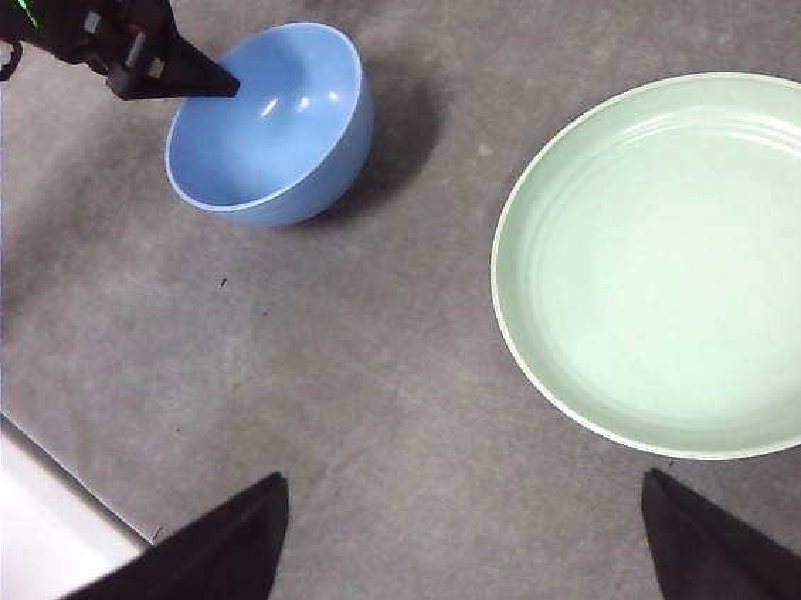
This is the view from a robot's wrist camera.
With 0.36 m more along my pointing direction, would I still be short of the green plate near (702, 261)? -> no
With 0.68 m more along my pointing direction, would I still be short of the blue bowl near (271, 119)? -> no
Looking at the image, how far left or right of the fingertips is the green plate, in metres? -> 0.119 m right
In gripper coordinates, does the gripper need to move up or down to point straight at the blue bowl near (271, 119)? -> up
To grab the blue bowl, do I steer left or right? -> left
